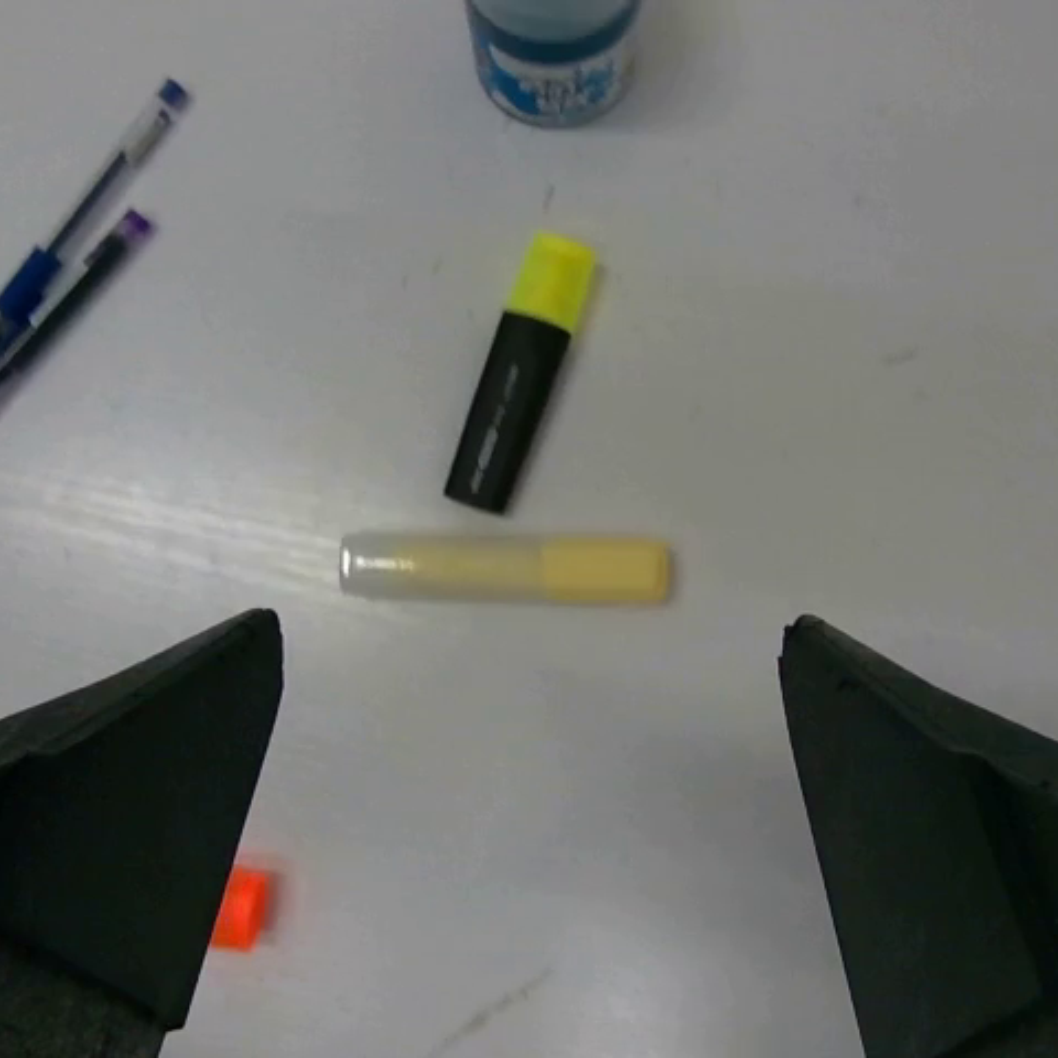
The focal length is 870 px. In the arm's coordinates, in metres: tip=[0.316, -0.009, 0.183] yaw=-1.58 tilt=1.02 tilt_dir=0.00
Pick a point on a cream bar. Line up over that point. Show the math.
Cream bar: pixel (503, 569)
Going straight down, the gripper lands at: (555, 643)
Offset right in the image ~ -0.019 m
Offset up in the image ~ 0.026 m
Image right, in the arm's axes = (cos(yaw), sin(yaw)) = (cos(-1.58), sin(-1.58)) = (-0.009, -1.000)
Image up, in the arm's axes = (-sin(yaw), cos(yaw)) = (1.000, -0.009)
Move = offset right * image right + offset up * image up = -0.019 * (-0.009, -1.000) + 0.026 * (1.000, -0.009) = (0.026, 0.019) m
Target = tip + move = (0.316, -0.009) + (0.026, 0.019) = (0.342, 0.010) m
Distance to move = sqrt(0.026**2 + 0.019**2) = 0.032 m
Lined up already (within 0.02 m)? 0.032 >= 0.02, so no
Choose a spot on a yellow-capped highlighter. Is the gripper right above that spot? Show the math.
Yellow-capped highlighter: pixel (523, 371)
Going straight down, the gripper lands at: (555, 643)
Offset right in the image ~ -0.012 m
Offset up in the image ~ 0.098 m
Image right, in the arm's axes = (cos(yaw), sin(yaw)) = (cos(-1.58), sin(-1.58)) = (-0.009, -1.000)
Image up, in the arm's axes = (-sin(yaw), cos(yaw)) = (1.000, -0.009)
Move = offset right * image right + offset up * image up = -0.012 * (-0.009, -1.000) + 0.098 * (1.000, -0.009) = (0.098, 0.011) m
Target = tip + move = (0.316, -0.009) + (0.098, 0.011) = (0.414, 0.002) m
Distance to move = sqrt(0.098**2 + 0.011**2) = 0.099 m
Lined up (within 0.02 m)? 0.099 >= 0.02, so no
